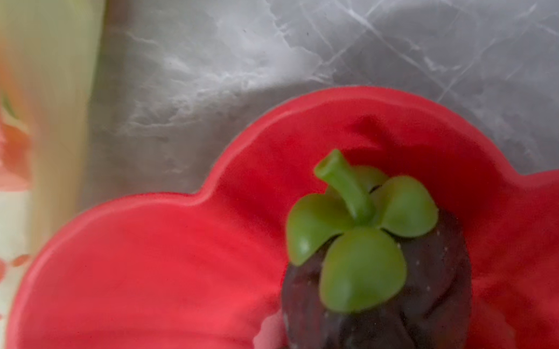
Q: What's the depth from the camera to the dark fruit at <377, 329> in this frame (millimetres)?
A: around 81 millimetres
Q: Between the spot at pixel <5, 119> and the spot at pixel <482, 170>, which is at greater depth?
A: the spot at pixel <5, 119>
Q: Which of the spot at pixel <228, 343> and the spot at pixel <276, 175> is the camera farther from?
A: the spot at pixel <228, 343>
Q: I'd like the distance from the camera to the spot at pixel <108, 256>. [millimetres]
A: around 126 millimetres
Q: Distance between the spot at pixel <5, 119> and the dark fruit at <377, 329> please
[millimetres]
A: around 106 millimetres
